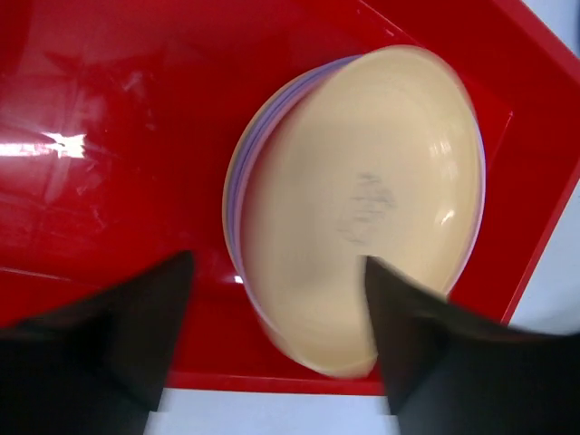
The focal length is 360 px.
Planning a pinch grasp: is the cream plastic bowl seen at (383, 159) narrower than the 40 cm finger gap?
Yes
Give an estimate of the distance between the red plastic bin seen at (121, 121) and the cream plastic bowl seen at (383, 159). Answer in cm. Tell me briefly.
Somewhere around 16.8 cm.
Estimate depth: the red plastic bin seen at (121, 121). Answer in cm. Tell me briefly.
Roughly 22.1 cm from the viewpoint.
